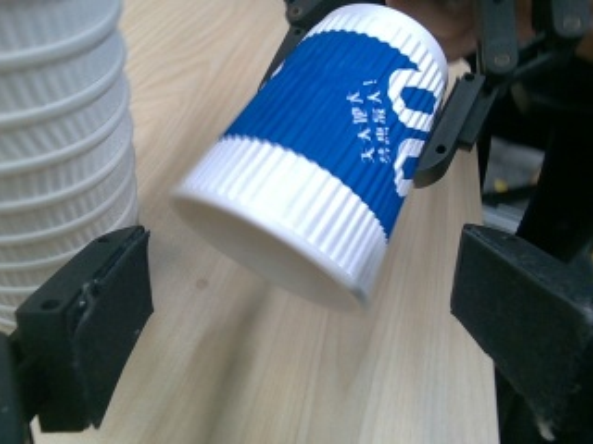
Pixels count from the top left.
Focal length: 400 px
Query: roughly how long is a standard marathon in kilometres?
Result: about 42.2 km
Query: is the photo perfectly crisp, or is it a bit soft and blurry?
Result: a bit soft and blurry
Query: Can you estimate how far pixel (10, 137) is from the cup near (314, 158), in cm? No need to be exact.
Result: 8
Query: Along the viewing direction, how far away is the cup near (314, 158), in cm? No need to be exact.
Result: 11
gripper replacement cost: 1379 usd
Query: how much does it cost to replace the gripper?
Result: 1379 usd
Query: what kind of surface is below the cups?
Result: a light wood-grain tabletop
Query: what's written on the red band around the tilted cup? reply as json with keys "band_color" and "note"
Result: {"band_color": "blue", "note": "the band isn't red, it's blue, with white lettering that looks like chinese characters plus some bigger white shapes"}
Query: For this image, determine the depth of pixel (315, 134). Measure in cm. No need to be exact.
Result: 11
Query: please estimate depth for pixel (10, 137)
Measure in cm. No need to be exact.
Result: 10
